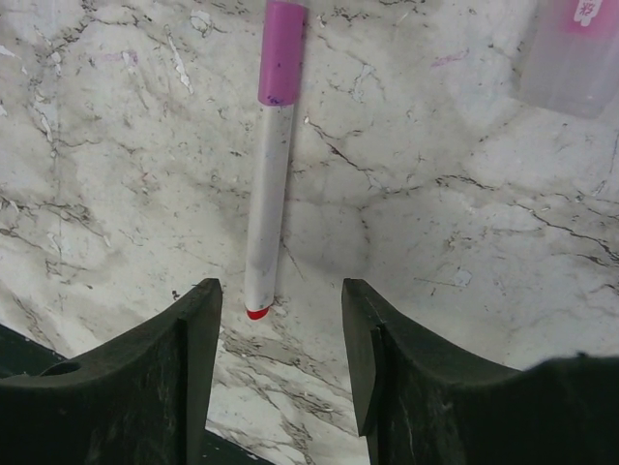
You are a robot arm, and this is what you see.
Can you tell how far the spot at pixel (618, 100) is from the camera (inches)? Roughly 4.7 inches.
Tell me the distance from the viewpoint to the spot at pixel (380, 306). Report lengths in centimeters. Estimated at 11.3 centimeters.
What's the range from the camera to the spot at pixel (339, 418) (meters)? 0.211 meters, roughly.
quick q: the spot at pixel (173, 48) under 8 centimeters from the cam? No
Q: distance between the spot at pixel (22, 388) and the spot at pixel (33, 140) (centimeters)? About 18.3 centimeters apart.
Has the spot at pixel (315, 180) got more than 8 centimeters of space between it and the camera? Yes
